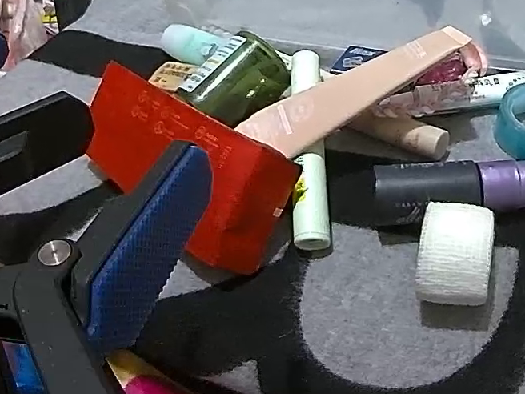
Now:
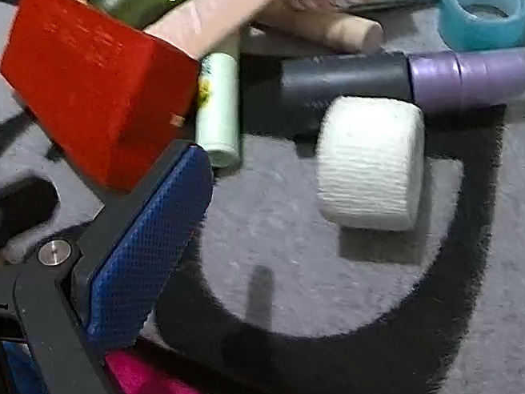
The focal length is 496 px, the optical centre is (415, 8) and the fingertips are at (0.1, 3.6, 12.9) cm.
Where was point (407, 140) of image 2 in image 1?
[488, 238]
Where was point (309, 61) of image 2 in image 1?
[396, 167]
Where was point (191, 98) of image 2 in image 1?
[290, 193]
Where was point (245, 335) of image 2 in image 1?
[341, 388]
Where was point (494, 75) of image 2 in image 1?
out of view
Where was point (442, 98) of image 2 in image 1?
[504, 199]
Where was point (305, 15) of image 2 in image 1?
[384, 121]
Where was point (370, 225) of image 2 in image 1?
[453, 301]
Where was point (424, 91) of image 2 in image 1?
[491, 194]
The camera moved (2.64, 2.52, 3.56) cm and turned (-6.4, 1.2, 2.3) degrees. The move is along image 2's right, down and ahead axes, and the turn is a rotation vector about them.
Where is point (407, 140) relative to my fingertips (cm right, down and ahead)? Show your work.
Same point in image 1: (488, 238)
Lens distortion: too large to triangulate
Estimated depth ≈ 12.8 cm
Right of the camera = (x − centre x) × depth / focal length = (407 − 415) × 12.8 / 496 = -0.2 cm
Down from the camera = (y − centre y) × depth / focal length = (140 − 8) × 12.8 / 496 = 3.4 cm
From the fingertips = (right, down, depth) − fingertips = (-0.2, 3.4, 12.8) − (0.1, 3.6, 12.9) = (-0.3, -0.2, -0.1) cm
Would the fingertips close on that exact spot? yes
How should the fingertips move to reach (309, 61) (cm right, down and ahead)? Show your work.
Same point in image 1: (396, 167)
Lens distortion: small
Corrected for the turn = (396, 167) rotated by (6.4, -1.2, -2.3) degrees = (391, 109)
Shift in x = 391 − 309 = 82 px
Pixels from centre = 391 − 415 = -24 px
Depth = (focal length × move right − pixels from centre × move ahead) / shift = (496 × 2.64 − (-24) × 3.56) / 82 = (1309.44 − (-85.44)) / 82 = 1394.88 / 82 = 17.0 cm
Right of the camera = (x − centre x) × depth / focal length = (309 − 415) × 17.0 / 496 = -3.6 cm
Down from the camera = (y − centre y) × depth / focal length = (61 − 8) × 17.0 / 496 = 1.8 cm
From the fingertips = (right, down, depth) − fingertips = (-3.6, 1.8, 17.0) − (0.1, 3.6, 12.9) = (-3.7, -1.8, 4.1) cm
Would the fingertips close on that exact spot? no
